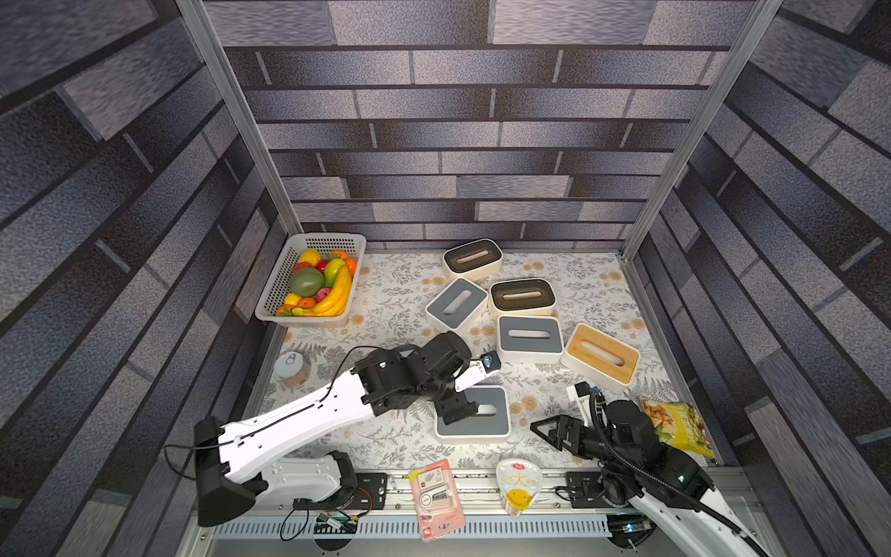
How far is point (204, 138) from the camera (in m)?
0.761
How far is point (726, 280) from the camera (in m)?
0.826
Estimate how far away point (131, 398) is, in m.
0.586
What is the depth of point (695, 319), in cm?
93.3
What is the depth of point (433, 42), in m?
0.779
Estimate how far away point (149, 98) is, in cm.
61.3
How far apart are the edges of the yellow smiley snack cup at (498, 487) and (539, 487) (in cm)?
8.3
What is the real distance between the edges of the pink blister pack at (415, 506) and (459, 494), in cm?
9.8
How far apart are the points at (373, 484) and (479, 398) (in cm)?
30.7
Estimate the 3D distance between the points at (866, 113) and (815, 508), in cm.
69.8
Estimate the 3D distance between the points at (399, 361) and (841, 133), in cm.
83.6
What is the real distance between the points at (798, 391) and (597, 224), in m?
0.699
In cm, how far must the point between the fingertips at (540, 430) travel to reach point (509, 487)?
13.4
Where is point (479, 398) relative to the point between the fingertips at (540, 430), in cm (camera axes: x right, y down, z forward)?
-12.8, -4.3, 8.4
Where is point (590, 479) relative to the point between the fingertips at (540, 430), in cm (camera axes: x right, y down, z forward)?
11.7, 11.8, 1.7
